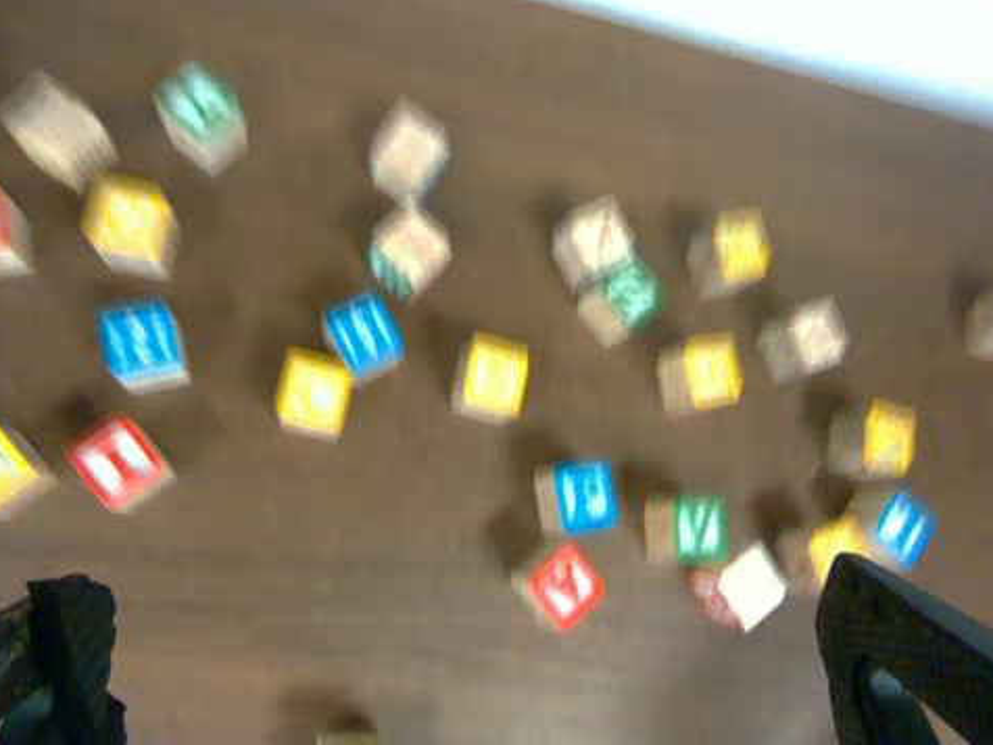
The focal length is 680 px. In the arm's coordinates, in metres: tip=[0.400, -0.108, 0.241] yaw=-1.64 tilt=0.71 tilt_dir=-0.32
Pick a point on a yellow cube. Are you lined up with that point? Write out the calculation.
Yellow cube: at (316, 378)
Going straight down, the gripper lands at: (332, 549)
Error right in the picture ≈ -0.014 m
Error up in the picture ≈ 0.081 m
Picture right, in the arm's axes = (cos(yaw), sin(yaw)) = (cos(-1.64), sin(-1.64)) = (-0.069, -0.998)
Picture up, in the arm's axes = (-sin(yaw), cos(yaw)) = (0.998, -0.069)
Move = error right * picture right + error up * picture up = -0.014 * (-0.069, -0.998) + 0.081 * (0.998, -0.069) = (0.082, 0.008) m
Target = tip + move = (0.400, -0.108) + (0.082, 0.008) = (0.482, -0.100) m
Length of the move = sqrt(0.082^2 + 0.008^2) = 0.082 m
Lined up (within 0.02 m)? 0.082 >= 0.02, so no
